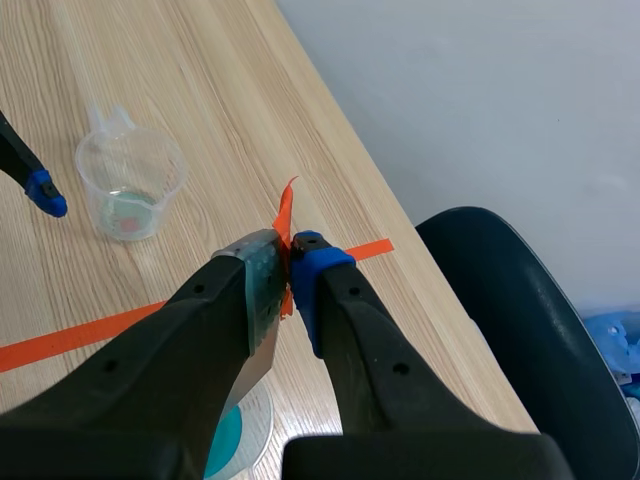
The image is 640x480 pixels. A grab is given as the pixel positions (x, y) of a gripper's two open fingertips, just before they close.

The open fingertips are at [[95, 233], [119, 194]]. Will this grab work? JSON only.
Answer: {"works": true}

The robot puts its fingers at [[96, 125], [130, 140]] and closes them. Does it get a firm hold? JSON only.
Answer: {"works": false, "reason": "finger_hits_object"}

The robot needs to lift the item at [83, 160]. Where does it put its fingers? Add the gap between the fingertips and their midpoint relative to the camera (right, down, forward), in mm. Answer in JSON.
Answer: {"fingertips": [[73, 144], [114, 167]], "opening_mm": 42, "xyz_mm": [-223, -78, 373]}

